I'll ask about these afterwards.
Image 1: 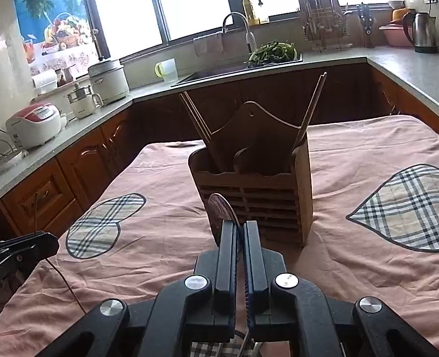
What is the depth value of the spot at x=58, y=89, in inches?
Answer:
About 65.2 inches
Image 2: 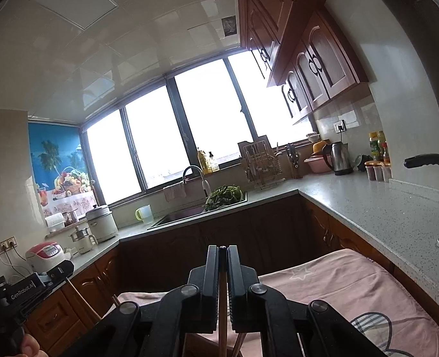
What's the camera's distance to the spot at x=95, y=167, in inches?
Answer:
About 88.3 inches
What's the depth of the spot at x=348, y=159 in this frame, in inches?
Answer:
About 45.0 inches
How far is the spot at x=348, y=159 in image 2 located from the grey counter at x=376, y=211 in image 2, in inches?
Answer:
About 30.2 inches
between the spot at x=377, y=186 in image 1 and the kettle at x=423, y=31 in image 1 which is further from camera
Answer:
The kettle at x=423, y=31 in image 1
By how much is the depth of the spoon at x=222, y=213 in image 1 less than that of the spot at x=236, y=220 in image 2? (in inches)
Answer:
45.5 inches
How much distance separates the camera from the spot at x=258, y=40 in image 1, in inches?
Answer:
About 68.7 inches
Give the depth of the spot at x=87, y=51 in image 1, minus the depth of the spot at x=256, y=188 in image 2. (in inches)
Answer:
18.0 inches
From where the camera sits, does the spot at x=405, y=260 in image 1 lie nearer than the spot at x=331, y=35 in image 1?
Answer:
Yes
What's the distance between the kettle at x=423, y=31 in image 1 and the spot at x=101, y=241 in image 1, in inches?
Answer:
About 64.1 inches
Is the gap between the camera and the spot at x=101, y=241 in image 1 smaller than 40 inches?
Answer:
Yes
